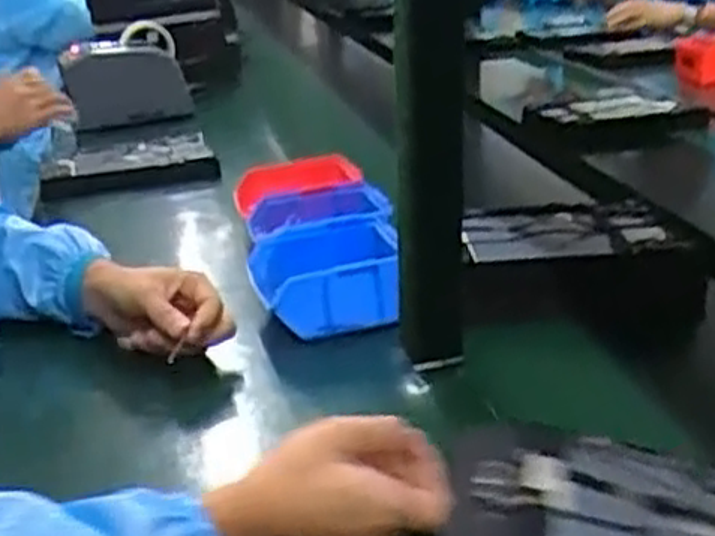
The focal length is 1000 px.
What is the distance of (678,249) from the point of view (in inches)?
36.46

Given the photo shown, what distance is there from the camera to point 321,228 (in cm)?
98.1

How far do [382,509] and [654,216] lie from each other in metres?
0.538

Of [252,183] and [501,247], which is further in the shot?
[252,183]

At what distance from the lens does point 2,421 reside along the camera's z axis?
85.4 cm

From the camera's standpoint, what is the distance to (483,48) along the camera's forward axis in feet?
7.384

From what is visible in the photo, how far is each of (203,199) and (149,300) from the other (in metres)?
0.511

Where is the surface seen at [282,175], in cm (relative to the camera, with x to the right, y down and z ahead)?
(-8.6, -10.6, 114.5)

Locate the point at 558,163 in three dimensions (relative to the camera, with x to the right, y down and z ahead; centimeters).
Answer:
(31.6, -16.4, 158.1)

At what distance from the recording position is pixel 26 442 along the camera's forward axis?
82.4 cm

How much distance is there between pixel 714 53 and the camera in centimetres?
173.4

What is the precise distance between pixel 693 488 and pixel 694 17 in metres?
1.716

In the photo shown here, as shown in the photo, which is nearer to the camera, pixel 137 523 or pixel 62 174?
pixel 137 523

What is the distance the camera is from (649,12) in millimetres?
2127

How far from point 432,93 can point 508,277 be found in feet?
0.748

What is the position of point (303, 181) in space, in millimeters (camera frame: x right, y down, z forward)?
(-60, -96, 1114)

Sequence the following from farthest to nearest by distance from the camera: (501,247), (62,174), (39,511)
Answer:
(62,174) → (501,247) → (39,511)

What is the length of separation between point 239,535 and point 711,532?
260 millimetres

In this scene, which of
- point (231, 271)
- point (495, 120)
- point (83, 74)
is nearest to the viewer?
point (231, 271)

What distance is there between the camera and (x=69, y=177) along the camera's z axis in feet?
4.534

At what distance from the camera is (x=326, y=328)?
87.3 cm

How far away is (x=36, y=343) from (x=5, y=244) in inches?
4.08

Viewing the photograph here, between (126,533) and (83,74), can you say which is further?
(83,74)
